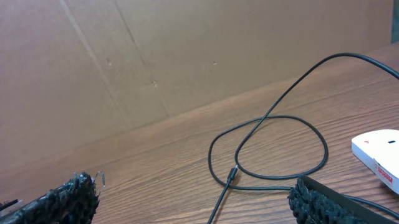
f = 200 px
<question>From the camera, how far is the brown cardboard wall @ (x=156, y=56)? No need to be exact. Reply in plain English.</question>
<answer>593 millimeters, roughly.</answer>
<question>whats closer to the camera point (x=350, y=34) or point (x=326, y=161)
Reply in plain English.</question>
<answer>Point (x=326, y=161) is in front.</answer>
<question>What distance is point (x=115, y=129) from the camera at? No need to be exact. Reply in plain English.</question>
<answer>698 millimeters from the camera.</answer>
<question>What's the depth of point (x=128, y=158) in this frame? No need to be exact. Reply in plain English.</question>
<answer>I'd estimate 526 millimeters.</answer>
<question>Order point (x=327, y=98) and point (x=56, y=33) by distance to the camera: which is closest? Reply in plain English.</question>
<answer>Looks like point (x=327, y=98).</answer>
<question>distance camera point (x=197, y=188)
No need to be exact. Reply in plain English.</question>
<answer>353 millimeters from the camera.</answer>
